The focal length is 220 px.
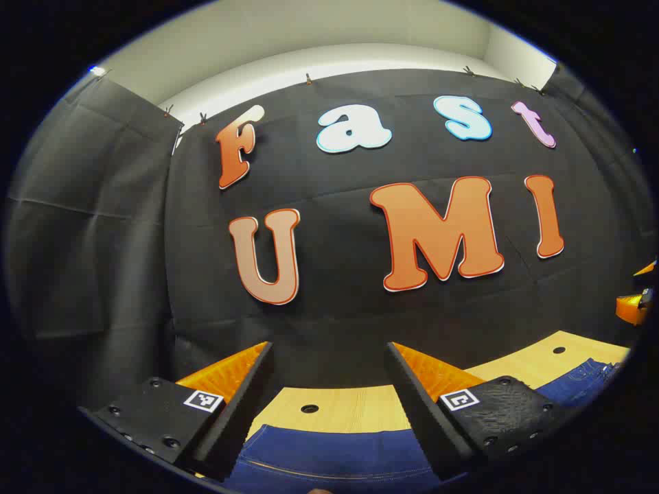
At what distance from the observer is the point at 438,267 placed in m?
0.547

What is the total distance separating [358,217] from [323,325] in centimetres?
39.7

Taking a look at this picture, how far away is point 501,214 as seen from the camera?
1.628ft

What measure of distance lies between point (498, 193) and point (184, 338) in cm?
126.7

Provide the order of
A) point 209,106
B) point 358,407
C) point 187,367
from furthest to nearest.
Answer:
point 209,106
point 187,367
point 358,407

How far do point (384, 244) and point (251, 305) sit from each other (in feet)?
1.723

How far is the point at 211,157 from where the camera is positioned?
0.794 meters

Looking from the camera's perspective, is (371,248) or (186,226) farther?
(186,226)

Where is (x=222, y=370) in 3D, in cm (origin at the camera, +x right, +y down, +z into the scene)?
(-6.0, 7.8, 9.4)

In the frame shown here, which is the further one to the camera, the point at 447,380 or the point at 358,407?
the point at 358,407

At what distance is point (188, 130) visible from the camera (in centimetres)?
82.4

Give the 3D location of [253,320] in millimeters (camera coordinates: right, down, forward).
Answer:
(-281, 306, 739)

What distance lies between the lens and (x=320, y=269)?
658 millimetres

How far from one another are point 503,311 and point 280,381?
0.866 m

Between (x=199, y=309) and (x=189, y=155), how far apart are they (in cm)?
78.1

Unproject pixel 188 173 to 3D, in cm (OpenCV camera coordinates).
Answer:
(-62.6, -37.7, 78.3)

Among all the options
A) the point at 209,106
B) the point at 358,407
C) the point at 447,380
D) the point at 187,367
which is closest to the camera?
the point at 447,380

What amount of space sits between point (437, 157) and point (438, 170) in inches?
2.10

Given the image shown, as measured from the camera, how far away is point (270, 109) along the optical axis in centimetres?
75.4

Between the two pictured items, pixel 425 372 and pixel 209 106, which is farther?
pixel 209 106

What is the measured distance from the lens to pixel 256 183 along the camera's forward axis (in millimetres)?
737

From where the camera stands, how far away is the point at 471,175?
1.755ft

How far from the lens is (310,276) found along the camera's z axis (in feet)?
2.191
